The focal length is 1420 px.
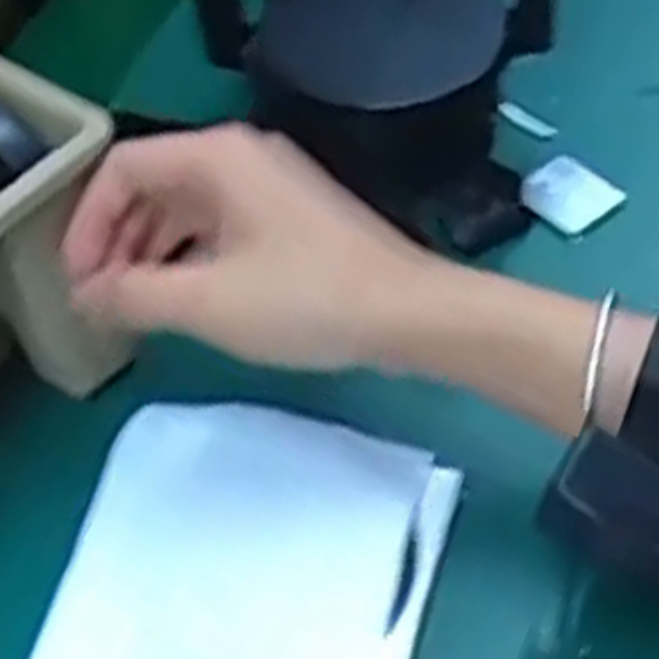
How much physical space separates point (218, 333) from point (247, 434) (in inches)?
2.07

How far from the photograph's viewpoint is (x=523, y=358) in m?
0.439

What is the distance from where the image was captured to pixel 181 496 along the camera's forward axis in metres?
0.467

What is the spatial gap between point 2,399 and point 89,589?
0.103m

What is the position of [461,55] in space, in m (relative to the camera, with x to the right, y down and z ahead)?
(0.053, -0.109, 0.565)

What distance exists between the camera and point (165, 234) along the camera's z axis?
48.6 centimetres

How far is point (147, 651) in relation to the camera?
43.6 cm

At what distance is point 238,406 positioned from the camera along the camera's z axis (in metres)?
0.496

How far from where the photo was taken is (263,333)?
44.5 cm

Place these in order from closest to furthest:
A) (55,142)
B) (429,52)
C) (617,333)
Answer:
(617,333) < (55,142) < (429,52)

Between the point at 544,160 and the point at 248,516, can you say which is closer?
the point at 248,516

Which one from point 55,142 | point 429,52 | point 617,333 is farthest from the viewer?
point 429,52

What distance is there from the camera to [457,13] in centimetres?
58.1

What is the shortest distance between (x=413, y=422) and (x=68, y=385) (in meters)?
0.129

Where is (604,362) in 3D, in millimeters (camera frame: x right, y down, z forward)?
(86, 10, 436)

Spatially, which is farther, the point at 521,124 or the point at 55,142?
the point at 521,124

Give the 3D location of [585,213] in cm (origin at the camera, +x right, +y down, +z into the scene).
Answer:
(10.3, -4.7, 56.2)

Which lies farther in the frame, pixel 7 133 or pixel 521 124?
pixel 521 124

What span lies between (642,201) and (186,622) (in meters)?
0.252

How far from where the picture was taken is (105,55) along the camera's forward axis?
75.7 cm

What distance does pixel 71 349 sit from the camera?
50.5cm

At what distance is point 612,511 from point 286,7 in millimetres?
275

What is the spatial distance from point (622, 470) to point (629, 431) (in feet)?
0.042
